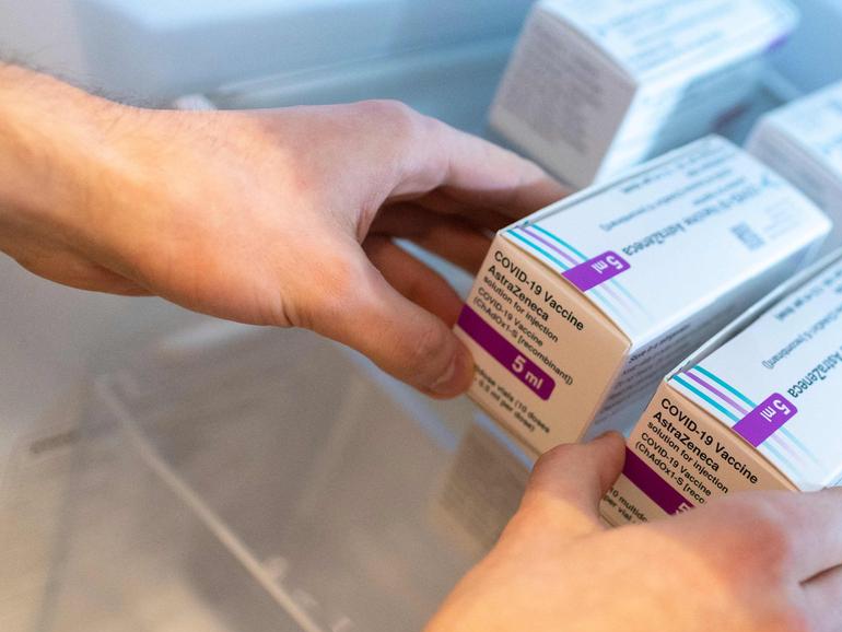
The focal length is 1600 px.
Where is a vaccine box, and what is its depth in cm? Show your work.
Pixel: (627, 288)
Edges: (472, 395), (782, 180)
Span in pixels = √((782 - 472)² + (395 - 180)²) = 377 px
Physical span ≈ 10.7 cm
Distance from the camera = focal length × physical span / span in pixels = 1600 × 10.7 / 377 = 45.4 cm
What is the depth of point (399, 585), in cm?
56.2
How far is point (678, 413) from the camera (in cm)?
42.7
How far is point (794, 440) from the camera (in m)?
0.426
